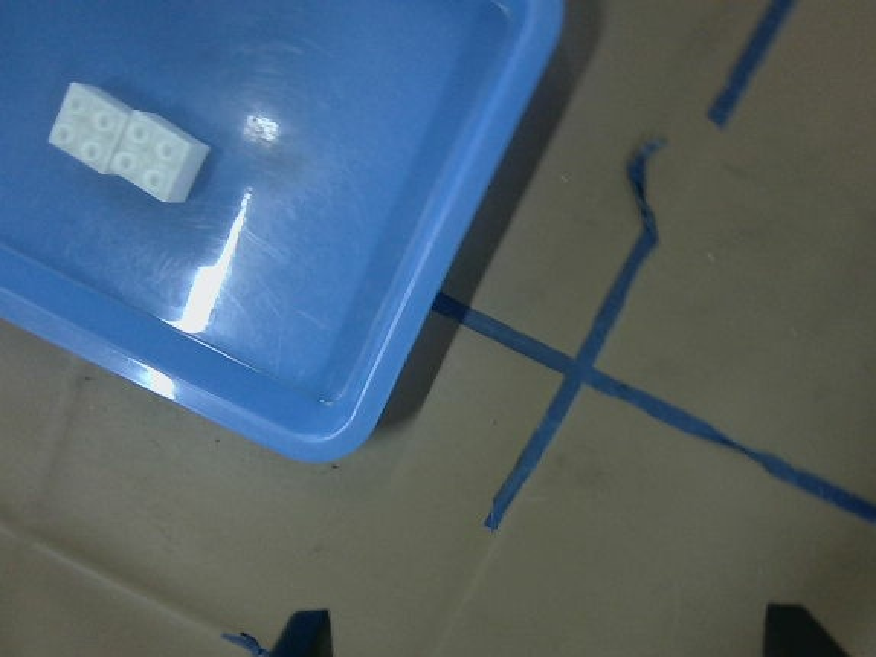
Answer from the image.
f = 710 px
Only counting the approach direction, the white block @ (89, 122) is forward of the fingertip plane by 19.8 cm.
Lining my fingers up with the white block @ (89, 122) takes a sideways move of 20.6 cm to the left.
